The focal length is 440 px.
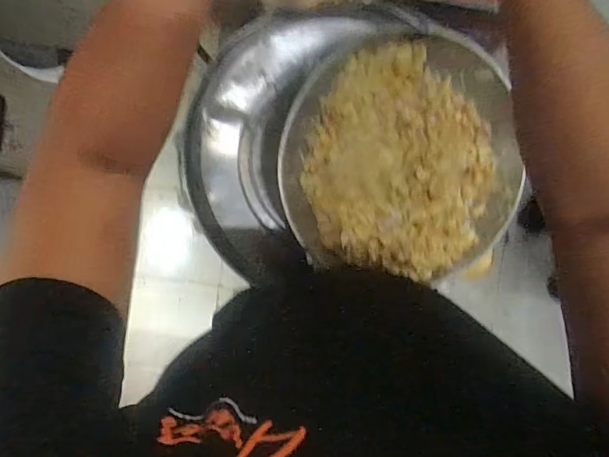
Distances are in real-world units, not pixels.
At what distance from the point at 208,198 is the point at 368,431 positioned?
0.386 m

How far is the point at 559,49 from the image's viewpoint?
0.308 metres

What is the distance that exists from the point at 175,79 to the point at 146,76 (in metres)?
0.025

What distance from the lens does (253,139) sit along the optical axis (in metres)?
0.665

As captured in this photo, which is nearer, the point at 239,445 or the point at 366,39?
the point at 239,445

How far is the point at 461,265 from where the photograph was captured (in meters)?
0.623

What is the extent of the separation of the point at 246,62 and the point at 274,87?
53 millimetres

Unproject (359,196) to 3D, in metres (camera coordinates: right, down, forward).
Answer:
(0.073, -0.043, 0.583)

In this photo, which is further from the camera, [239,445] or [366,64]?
[366,64]

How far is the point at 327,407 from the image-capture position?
1.834 feet

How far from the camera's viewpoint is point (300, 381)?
1.935 ft

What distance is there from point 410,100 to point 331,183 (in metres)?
0.153

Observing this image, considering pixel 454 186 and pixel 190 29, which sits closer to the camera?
pixel 190 29

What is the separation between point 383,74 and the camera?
0.584 meters

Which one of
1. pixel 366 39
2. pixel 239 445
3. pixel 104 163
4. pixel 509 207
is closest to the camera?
pixel 239 445

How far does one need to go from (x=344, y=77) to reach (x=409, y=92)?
91 millimetres

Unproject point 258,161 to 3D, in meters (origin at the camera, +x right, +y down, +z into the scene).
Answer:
(-0.070, -0.102, 0.671)

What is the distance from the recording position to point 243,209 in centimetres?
67.1

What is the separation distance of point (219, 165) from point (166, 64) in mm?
340

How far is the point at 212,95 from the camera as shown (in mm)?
639

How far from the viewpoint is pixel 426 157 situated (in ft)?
1.970

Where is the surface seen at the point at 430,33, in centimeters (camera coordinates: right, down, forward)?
(16.3, -25.3, 56.8)

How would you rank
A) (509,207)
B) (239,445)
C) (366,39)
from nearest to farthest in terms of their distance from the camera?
(239,445) → (366,39) → (509,207)
